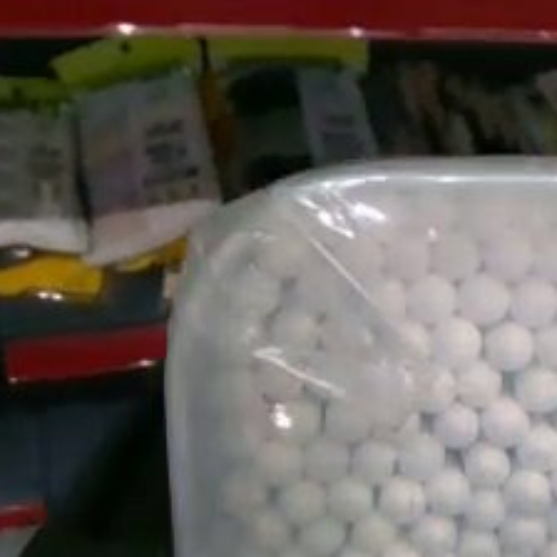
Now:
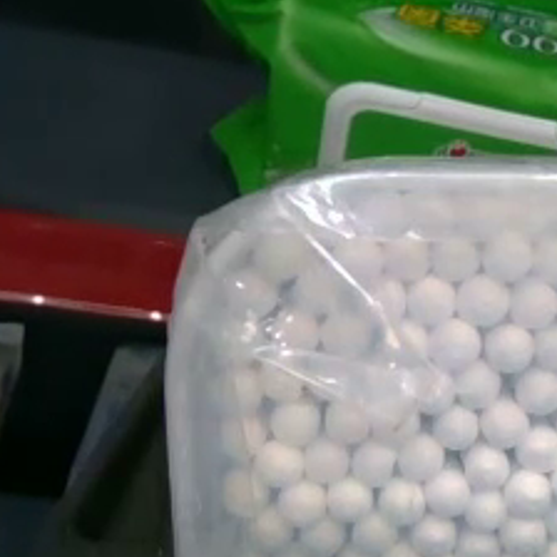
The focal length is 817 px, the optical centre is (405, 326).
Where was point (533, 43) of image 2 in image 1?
out of view
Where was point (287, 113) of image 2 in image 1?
out of view
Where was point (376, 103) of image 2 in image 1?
out of view
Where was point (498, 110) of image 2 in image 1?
out of view
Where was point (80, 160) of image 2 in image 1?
out of view
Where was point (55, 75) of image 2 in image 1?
out of view
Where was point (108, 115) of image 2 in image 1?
out of view
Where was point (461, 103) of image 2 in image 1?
out of view
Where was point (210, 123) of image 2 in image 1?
out of view
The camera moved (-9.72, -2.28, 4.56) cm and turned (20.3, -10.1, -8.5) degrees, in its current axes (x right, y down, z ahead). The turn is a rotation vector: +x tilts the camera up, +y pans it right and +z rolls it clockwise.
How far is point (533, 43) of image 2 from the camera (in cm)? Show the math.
Same point in image 1: out of view, so can't triangulate
Depth by eye ≈ 30.7 cm
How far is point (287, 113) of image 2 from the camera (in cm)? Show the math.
Same point in image 1: out of view, so can't triangulate
Depth by eye ≈ 30.5 cm
